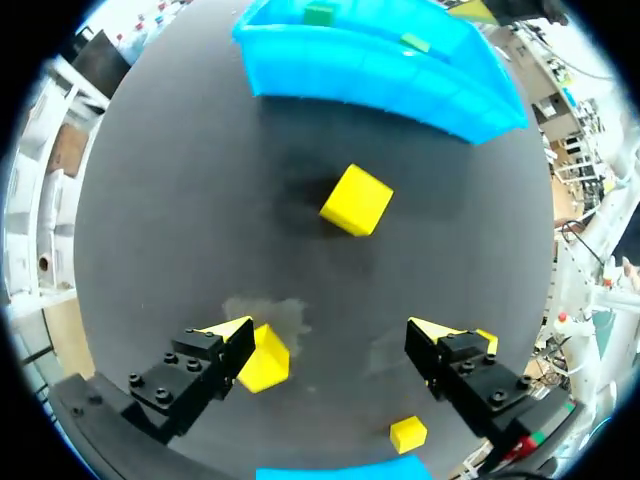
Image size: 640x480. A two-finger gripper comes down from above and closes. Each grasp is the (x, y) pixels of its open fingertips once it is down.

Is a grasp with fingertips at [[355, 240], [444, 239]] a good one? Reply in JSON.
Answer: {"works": false, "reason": "finger_hits_object"}

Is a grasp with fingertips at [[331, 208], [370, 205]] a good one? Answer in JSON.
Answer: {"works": false, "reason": "too_narrow"}

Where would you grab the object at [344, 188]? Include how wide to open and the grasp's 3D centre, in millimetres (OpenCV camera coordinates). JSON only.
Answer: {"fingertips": [[316, 184], [382, 226]], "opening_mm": 53, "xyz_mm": [14, -26, 138]}

